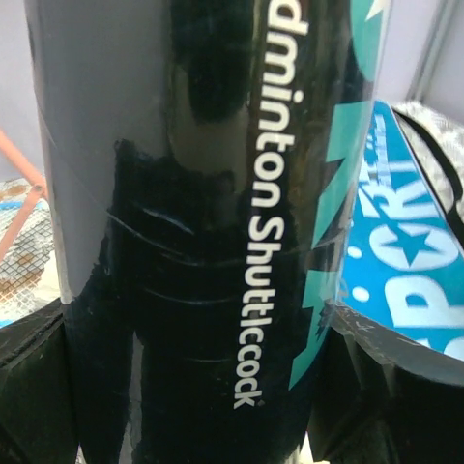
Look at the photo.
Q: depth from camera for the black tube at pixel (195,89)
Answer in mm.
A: Estimated at 56 mm.
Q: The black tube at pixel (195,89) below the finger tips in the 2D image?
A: No.
